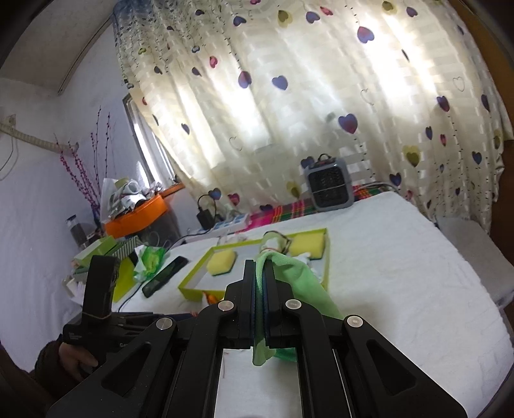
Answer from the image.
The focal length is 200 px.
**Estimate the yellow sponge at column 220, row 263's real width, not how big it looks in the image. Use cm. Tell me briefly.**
The yellow sponge at column 220, row 263: about 6.5 centimeters.

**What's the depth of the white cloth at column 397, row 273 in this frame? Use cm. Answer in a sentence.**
The camera is 22.1 centimeters from the white cloth at column 397, row 273.

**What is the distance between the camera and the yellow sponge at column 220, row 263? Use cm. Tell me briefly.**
About 39.5 centimeters.

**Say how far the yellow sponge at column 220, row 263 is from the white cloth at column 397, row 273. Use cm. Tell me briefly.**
Roughly 32.6 centimeters.

